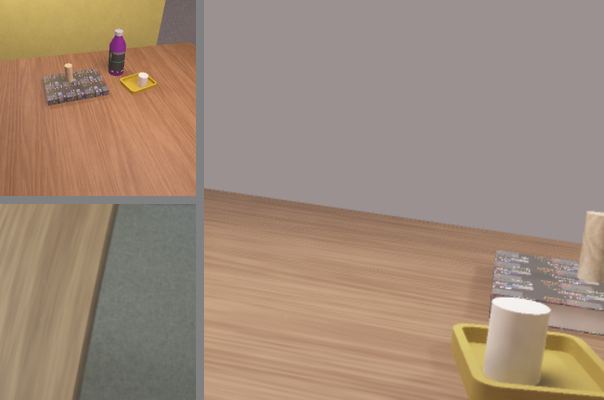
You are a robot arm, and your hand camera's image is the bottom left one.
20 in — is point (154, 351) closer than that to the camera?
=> no
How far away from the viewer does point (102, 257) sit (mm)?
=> 238 mm
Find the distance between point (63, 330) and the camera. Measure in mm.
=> 221 mm
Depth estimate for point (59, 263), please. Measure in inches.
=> 9.3 in
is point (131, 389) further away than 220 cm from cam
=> no
